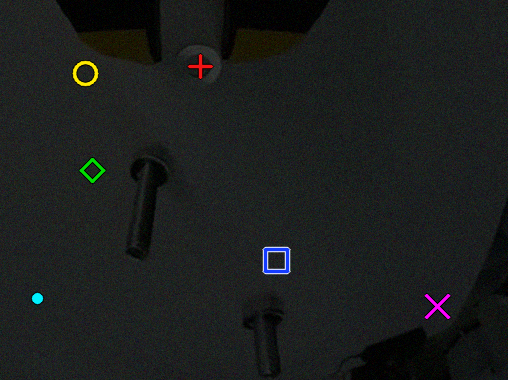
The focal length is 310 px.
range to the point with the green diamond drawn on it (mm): 151
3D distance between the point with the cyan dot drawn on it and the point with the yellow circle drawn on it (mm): 224
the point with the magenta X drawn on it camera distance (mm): 366
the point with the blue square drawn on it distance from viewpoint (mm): 225
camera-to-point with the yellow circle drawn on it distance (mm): 118
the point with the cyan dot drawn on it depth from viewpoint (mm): 227
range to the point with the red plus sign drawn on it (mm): 127
